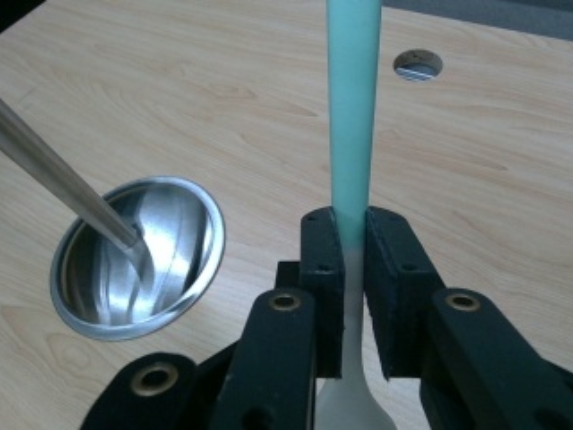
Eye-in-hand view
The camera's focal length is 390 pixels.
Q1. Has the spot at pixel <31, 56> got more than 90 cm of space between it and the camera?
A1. no

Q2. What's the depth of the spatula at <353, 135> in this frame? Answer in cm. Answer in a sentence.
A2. The distance from the camera to the spatula at <353, 135> is 8.6 cm.

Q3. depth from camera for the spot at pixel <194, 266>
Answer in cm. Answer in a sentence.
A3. The z-distance from the camera to the spot at pixel <194, 266> is 31.1 cm.

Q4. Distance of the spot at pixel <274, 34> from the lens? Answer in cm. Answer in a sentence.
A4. Seen from the camera, the spot at pixel <274, 34> lies at a depth of 45.8 cm.

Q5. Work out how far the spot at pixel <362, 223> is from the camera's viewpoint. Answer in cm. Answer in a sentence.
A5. The camera is separated from the spot at pixel <362, 223> by 9.8 cm.

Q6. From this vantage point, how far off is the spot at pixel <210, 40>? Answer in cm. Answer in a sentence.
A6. From where the picture was taken, the spot at pixel <210, 40> is about 47.4 cm away.

